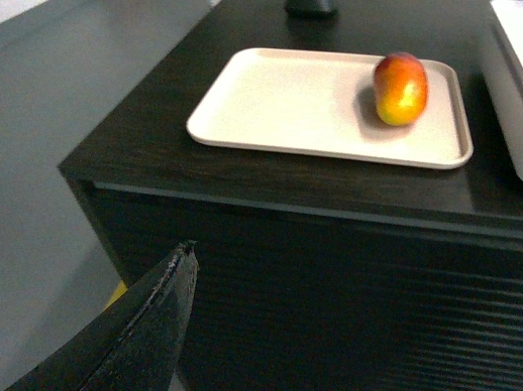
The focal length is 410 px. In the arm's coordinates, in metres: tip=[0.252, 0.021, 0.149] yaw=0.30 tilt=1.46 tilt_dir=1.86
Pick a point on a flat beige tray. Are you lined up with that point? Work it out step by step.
Flat beige tray: pixel (292, 104)
Where the gripper would land, going straight down: below the image
Gap right in the image: about -0.034 m
Gap up in the image: about 0.367 m
Image right, in the arm's axes = (cos(yaw), sin(yaw)) = (cos(0.30), sin(0.30)) = (0.955, 0.296)
Image up, in the arm's axes = (-sin(yaw), cos(yaw)) = (-0.296, 0.955)
Move = gap right * image right + gap up * image up = -0.034 * (0.955, 0.296) + 0.367 * (-0.296, 0.955) = (-0.141, 0.340) m
New position = tip + move = (0.252, 0.021) + (-0.141, 0.340) = (0.111, 0.361) m
Length of the move = sqrt((-0.141)^2 + 0.340^2) = 0.368 m
Lined up (within 0.02 m)? 0.368 >= 0.02, so no
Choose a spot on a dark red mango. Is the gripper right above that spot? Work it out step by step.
Dark red mango: pixel (401, 88)
Where the gripper would land, going straight down: below the image
Gap right in the image: about 0.084 m
Gap up in the image: about 0.322 m
Image right, in the arm's axes = (cos(yaw), sin(yaw)) = (cos(0.30), sin(0.30)) = (0.955, 0.296)
Image up, in the arm's axes = (-sin(yaw), cos(yaw)) = (-0.296, 0.955)
Move = gap right * image right + gap up * image up = 0.084 * (0.955, 0.296) + 0.322 * (-0.296, 0.955) = (-0.015, 0.332) m
New position = tip + move = (0.252, 0.021) + (-0.015, 0.332) = (0.237, 0.353) m
Length of the move = sqrt((-0.015)^2 + 0.332^2) = 0.332 m
Lined up (within 0.02 m)? 0.332 >= 0.02, so no
